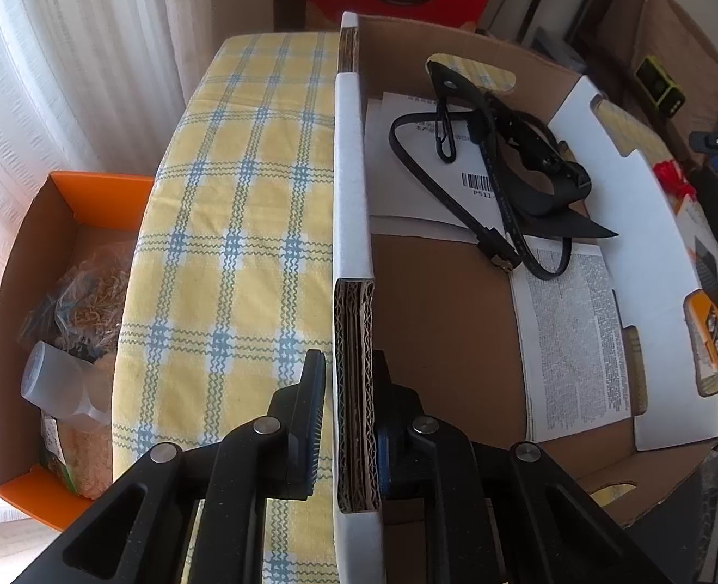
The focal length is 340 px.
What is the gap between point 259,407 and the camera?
12.5 centimetres

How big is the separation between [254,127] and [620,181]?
230 millimetres

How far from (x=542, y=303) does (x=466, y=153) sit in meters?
0.095

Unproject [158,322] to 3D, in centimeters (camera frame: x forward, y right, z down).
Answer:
(13.1, -8.9, 1.5)

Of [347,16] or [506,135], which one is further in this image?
[506,135]

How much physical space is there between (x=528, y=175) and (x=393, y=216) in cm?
10.1

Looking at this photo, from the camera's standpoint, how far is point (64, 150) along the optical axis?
0.212m

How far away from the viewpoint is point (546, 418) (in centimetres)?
12.9

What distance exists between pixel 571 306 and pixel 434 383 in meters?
0.088

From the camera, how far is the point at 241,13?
299mm

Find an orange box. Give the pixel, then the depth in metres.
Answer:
(71, 198), 0.226 metres

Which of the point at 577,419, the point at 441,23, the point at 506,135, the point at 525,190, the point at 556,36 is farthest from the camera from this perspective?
the point at 556,36

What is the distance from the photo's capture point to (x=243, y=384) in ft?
0.419

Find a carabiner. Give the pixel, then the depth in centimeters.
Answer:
(442,143), 17.9 centimeters

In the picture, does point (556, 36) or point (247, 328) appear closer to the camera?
point (247, 328)

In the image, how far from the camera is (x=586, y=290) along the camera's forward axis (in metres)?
0.156

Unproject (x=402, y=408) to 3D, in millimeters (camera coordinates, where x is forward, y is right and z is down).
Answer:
(87, 12, 31)

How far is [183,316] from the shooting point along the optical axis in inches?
5.27

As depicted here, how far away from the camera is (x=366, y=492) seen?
0.066 metres

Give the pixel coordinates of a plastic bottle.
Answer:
(55, 383)

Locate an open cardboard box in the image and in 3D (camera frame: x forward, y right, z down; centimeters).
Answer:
(453, 306), at (14.6, 4.2, 0.7)
